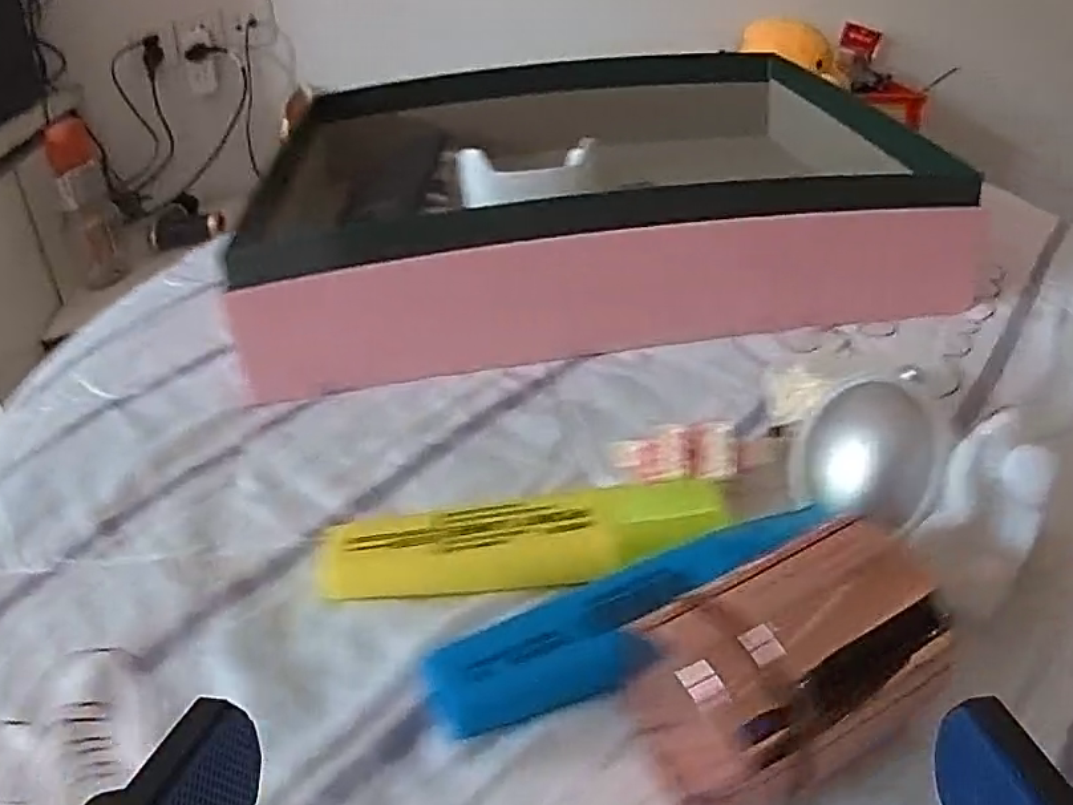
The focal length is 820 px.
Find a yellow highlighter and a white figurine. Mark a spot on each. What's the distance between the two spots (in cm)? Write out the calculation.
Yellow highlighter: pixel (515, 538), depth ≈ 19.9 cm
White figurine: pixel (1001, 502), depth ≈ 16.5 cm
Difference in the image plane ≈ 10.9 cm
Depth difference = 19.9 - 16.5 = 3.4 cm
Straight-line distance = sqrt(difference in the image plane^2 + depth difference^2) = sqrt(10.9^2 + 3.4^2) = 11.4 cm
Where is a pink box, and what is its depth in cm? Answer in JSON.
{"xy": [595, 303], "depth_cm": 27.6}
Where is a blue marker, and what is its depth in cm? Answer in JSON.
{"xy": [551, 663], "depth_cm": 16.9}
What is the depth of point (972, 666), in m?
0.172
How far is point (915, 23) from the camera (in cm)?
130.2
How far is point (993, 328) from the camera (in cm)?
28.8
